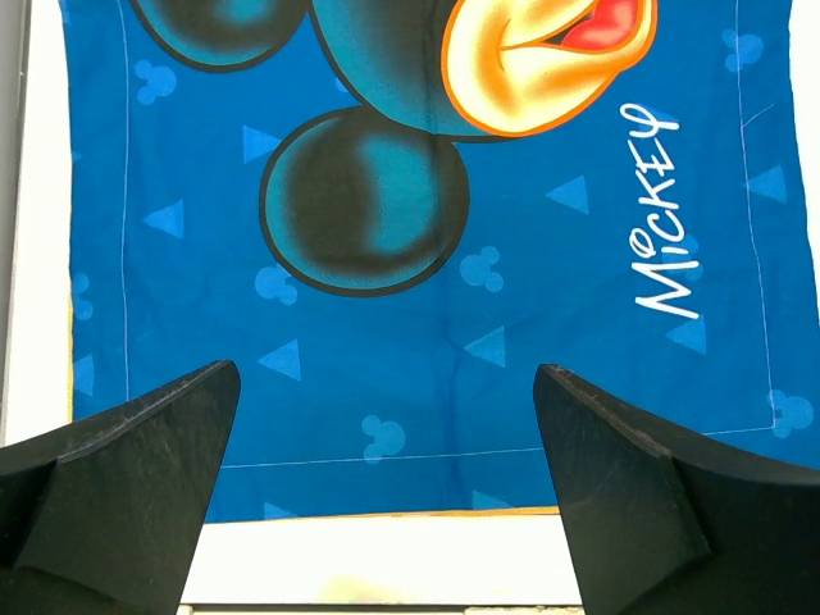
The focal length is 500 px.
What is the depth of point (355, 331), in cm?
37.9
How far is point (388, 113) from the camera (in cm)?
39.2
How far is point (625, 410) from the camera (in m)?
0.102
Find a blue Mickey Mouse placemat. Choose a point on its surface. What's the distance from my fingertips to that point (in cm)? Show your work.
Where the fingertips would meet: pixel (386, 372), depth ≈ 14.9 cm
Blue Mickey Mouse placemat: pixel (423, 256), depth ≈ 38.3 cm
Ahead = object depth − fingertip depth = 38.3 − 14.9 = 23.4 cm
Right of the fingertips ≈ 2.0 cm
Down from the fingertips ≈ -6.2 cm
Straight-line distance = √(ahead² + right² + down²) = √(23.4² + 2.0² + (-6.2)²) = 24.3 cm
